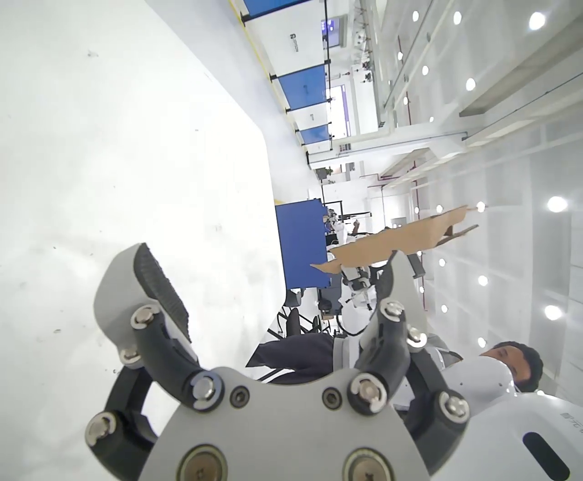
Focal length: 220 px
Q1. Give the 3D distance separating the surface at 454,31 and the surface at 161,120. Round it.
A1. 5.9 meters

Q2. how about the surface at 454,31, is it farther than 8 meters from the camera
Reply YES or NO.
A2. NO

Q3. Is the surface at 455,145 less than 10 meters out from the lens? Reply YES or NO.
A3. YES

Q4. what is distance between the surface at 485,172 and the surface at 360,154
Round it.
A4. 2.6 meters

